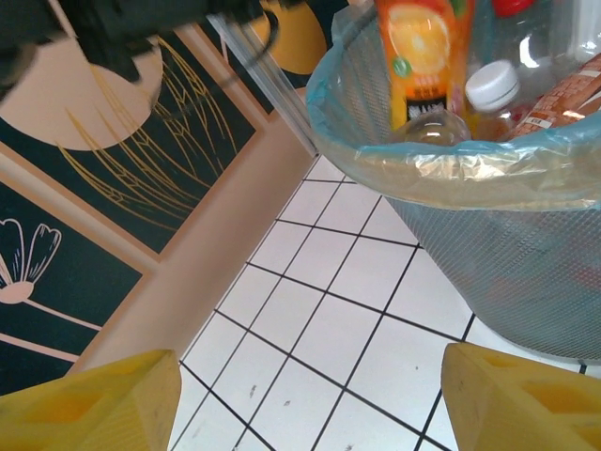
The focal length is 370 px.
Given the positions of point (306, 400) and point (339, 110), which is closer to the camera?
point (339, 110)

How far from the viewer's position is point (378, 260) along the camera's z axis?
0.510m

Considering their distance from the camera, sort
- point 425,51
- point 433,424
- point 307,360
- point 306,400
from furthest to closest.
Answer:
point 307,360 > point 306,400 > point 433,424 > point 425,51

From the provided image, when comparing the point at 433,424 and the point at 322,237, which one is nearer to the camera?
the point at 433,424

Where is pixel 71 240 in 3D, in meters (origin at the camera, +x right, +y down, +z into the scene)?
(-0.349, 0.016, 0.562)

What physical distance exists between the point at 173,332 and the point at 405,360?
0.453 m

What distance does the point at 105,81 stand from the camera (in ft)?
1.846

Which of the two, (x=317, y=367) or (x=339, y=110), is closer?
(x=339, y=110)

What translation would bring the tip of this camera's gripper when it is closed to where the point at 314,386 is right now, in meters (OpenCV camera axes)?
(0.015, 0.156, 0.356)

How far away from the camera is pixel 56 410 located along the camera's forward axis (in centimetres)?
6.9

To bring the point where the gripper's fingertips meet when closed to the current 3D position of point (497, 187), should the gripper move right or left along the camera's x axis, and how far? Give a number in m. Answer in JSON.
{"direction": "right", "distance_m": 0.075}

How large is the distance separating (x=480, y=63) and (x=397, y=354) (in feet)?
1.000

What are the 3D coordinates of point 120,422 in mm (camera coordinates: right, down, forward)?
(-32, 34, 65)

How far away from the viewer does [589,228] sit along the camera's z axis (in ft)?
0.574

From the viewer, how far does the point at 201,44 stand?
651 millimetres

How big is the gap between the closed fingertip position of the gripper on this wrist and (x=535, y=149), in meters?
0.109

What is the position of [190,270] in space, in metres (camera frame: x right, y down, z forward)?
(-0.206, 0.076, 0.695)

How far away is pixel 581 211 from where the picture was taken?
6.53 inches

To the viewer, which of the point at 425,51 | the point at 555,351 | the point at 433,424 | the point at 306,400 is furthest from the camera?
the point at 306,400

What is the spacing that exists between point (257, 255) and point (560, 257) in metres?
0.526

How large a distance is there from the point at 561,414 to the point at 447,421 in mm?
338

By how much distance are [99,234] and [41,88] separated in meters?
0.221

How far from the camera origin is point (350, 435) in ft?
1.276

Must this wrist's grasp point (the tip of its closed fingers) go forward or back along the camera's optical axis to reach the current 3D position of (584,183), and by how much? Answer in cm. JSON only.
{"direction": "forward", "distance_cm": 3.8}

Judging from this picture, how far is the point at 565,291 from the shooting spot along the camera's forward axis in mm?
230

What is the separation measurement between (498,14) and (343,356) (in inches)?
14.86

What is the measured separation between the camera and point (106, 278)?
23.71 inches
